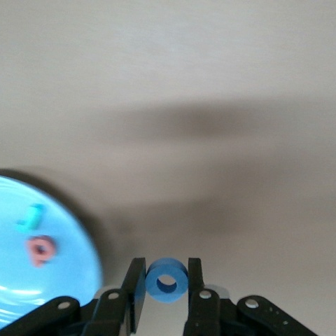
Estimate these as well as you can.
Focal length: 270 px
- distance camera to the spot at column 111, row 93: 23.0 cm
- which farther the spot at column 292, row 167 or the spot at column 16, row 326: the spot at column 292, row 167
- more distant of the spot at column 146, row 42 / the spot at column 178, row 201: the spot at column 178, row 201
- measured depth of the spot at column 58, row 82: 23.1 cm
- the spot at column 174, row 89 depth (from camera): 22.4 cm
